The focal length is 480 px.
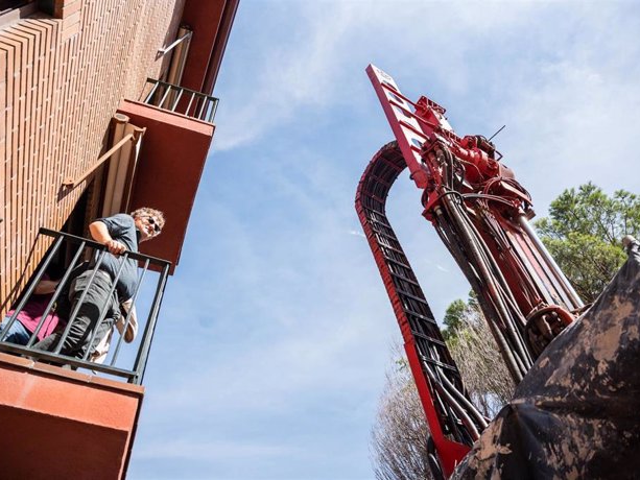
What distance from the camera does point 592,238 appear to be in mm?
11940

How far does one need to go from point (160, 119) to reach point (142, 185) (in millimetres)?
886

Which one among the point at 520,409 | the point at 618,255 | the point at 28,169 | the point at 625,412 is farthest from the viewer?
the point at 618,255

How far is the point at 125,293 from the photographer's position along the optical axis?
3.37 metres

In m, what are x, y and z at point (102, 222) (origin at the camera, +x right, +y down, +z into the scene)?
(-1.54, -0.12, 3.36)

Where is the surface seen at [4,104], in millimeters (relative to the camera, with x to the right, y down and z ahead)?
(-1587, -681, 2375)

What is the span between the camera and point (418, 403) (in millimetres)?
12572

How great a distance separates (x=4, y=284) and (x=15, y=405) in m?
1.11

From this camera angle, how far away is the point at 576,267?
455 inches

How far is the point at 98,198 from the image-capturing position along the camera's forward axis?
16.5ft

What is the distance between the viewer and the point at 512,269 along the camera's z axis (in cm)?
518

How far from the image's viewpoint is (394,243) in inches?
307

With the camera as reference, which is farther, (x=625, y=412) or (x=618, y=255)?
(x=618, y=255)

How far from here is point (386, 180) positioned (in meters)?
9.43

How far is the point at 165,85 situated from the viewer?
5.99m

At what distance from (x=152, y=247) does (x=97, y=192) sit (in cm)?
168

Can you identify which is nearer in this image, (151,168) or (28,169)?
(28,169)

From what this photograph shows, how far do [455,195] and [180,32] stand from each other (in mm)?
5626

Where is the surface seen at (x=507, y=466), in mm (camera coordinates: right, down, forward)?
(745, 901, 1915)

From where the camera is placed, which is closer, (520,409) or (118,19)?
(520,409)

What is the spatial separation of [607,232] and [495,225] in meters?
9.42

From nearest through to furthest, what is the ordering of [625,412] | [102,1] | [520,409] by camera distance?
[625,412] < [520,409] < [102,1]

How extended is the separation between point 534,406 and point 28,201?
304cm
